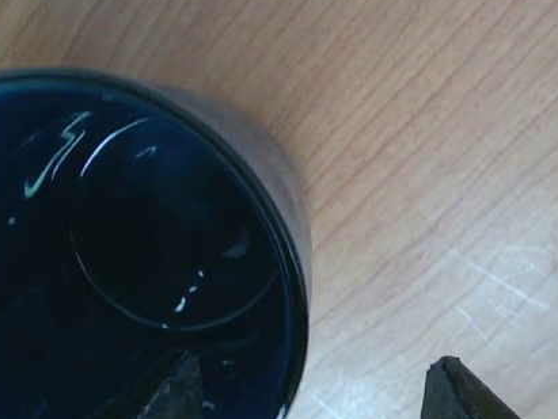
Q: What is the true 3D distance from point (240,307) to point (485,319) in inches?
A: About 3.3 in.
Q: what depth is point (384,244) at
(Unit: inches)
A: About 7.0 in.
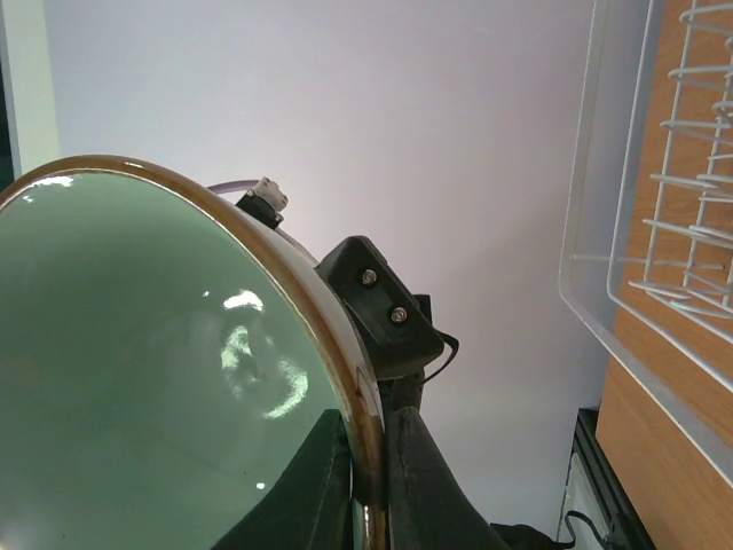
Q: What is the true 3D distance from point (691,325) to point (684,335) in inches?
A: About 0.5 in.
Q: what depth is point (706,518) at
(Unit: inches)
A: About 13.6 in.
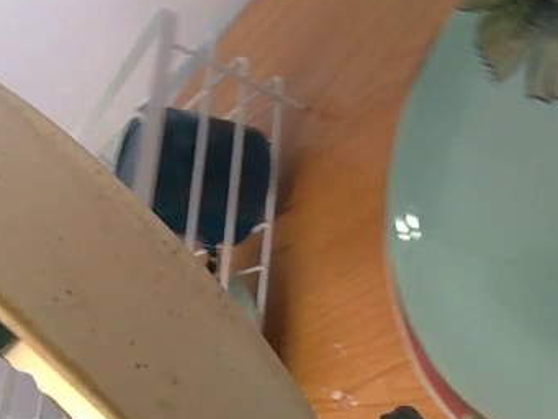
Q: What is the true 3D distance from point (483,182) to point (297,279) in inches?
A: About 7.3 in.
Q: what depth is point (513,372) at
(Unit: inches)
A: About 8.9 in.
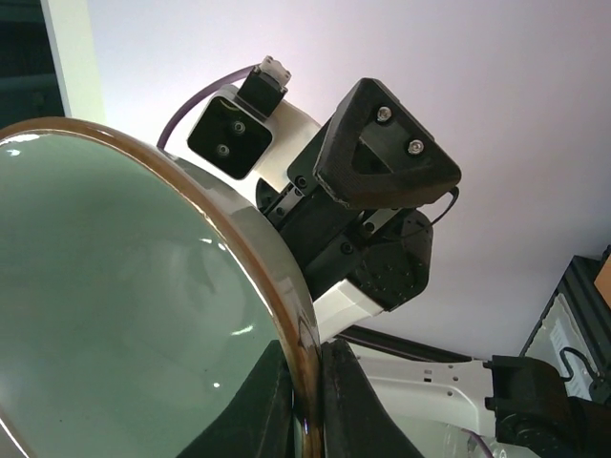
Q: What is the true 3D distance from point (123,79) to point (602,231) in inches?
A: About 35.3 in.
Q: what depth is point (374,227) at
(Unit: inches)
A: About 8.7 in.
